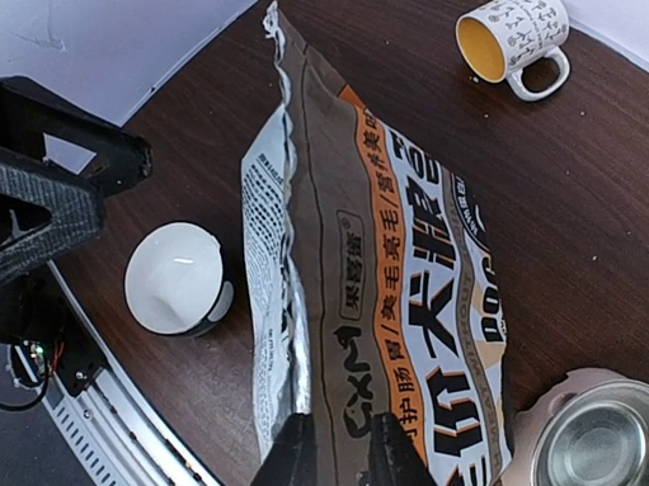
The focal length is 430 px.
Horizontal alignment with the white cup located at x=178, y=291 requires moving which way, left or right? Left for the white cup located at x=178, y=291.
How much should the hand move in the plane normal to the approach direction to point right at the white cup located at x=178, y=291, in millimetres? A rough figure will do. Move the gripper 167 mm to the left and 171 mm down.
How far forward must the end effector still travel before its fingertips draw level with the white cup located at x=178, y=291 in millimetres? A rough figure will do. That'd be 289 mm.
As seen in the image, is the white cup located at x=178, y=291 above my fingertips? Yes.
